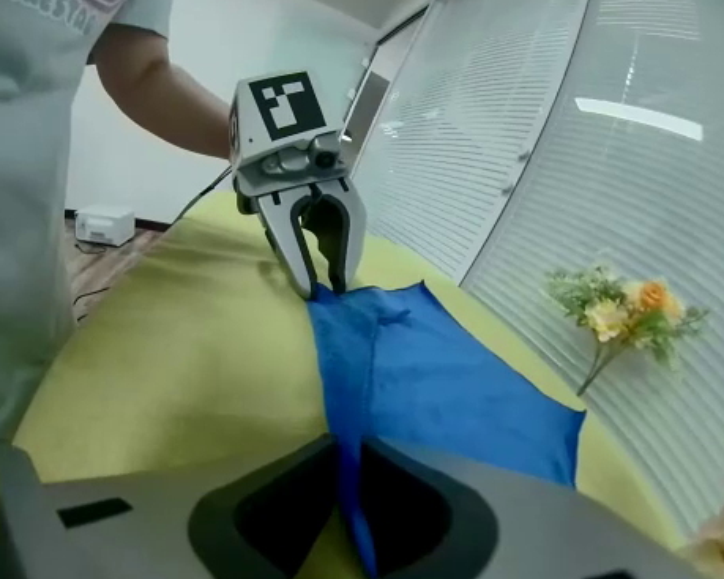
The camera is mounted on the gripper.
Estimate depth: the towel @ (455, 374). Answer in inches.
In this image, the depth of the towel @ (455, 374) is roughly 7.2 inches.
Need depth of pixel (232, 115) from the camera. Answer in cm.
In camera coordinates, pixel (232, 115) has a depth of 16.5 centimeters.
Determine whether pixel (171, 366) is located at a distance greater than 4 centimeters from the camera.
yes
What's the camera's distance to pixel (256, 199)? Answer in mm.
Pixel (256, 199) is at a depth of 190 millimeters.
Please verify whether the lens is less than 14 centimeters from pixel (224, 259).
no
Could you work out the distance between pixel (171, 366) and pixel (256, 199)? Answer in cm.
The actual distance between pixel (171, 366) and pixel (256, 199) is close to 15.1 centimeters.
